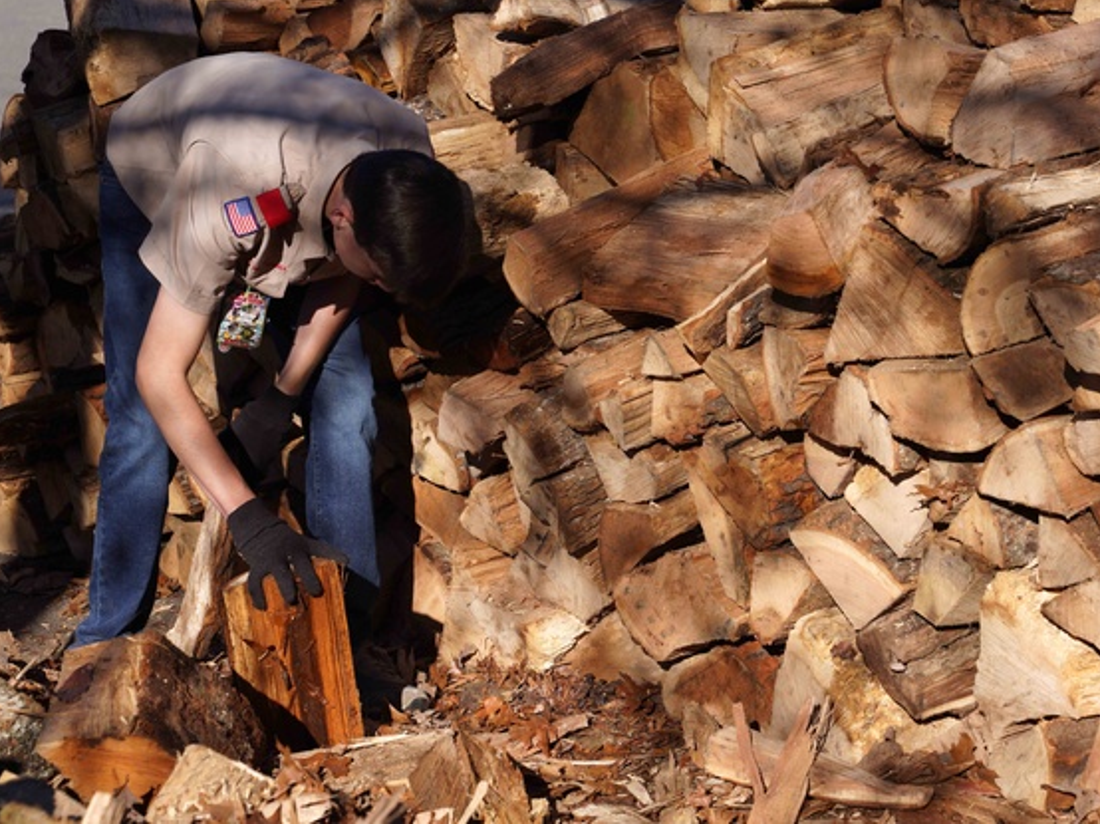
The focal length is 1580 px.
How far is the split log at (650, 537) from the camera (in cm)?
366.8
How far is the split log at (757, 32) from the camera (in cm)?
371.9
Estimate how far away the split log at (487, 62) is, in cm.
425.0
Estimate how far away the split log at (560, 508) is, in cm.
377.9
